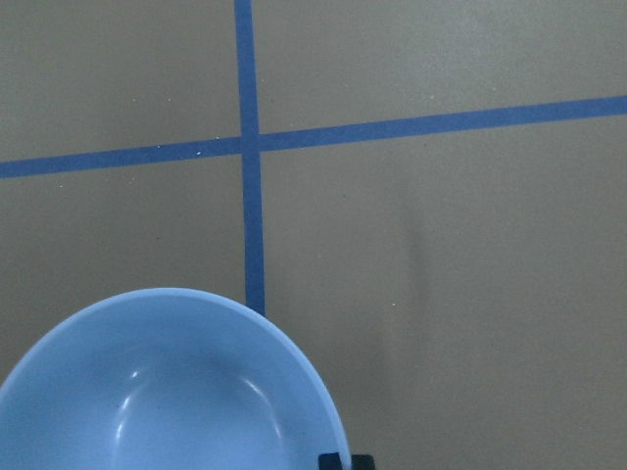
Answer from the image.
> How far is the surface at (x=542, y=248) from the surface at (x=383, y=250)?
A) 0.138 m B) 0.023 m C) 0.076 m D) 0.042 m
C
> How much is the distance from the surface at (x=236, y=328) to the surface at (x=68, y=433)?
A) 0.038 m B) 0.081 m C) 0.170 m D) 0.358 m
B
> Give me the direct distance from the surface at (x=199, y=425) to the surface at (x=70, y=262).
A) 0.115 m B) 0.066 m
A
